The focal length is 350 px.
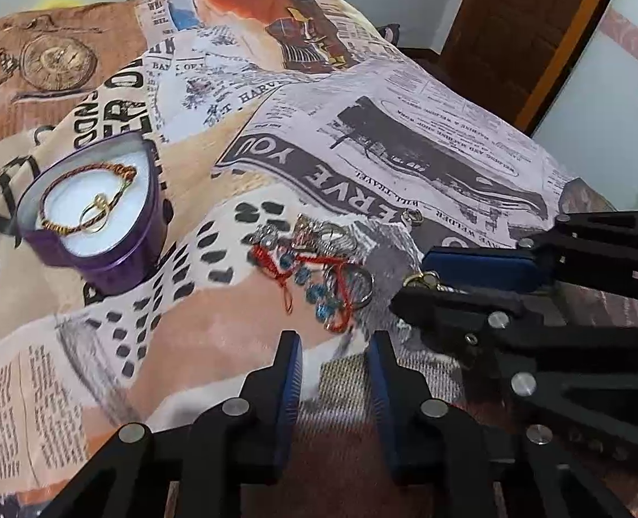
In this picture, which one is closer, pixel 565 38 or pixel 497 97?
pixel 565 38

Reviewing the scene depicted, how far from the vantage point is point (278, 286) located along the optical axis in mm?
139

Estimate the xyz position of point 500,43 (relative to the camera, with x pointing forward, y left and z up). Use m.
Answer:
(1.423, -0.973, 1.175)

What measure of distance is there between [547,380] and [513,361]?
13 millimetres

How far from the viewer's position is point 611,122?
73.2 cm

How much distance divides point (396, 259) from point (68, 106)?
17.46 inches

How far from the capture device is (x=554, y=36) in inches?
45.03

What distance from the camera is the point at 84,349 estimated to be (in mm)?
143

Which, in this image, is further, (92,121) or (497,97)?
(497,97)

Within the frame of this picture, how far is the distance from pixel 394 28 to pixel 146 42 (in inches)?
51.60

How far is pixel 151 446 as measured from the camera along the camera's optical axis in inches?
2.61

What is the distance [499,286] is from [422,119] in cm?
19.4

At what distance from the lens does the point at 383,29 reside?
132.2 cm

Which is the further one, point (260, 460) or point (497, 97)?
point (497, 97)

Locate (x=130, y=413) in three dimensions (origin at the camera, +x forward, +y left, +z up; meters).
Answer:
(0.124, 0.082, -0.067)

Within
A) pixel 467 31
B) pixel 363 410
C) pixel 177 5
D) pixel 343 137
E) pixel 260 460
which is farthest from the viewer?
pixel 467 31

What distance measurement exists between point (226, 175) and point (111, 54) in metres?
0.43

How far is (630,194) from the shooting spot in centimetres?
74.4

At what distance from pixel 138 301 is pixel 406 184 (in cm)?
16.7

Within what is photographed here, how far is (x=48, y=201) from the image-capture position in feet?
0.53

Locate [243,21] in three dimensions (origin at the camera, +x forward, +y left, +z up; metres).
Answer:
(0.450, 0.125, 0.379)

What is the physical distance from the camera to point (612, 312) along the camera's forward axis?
0.16 meters

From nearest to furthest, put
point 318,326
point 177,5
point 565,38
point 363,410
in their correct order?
point 363,410
point 318,326
point 177,5
point 565,38
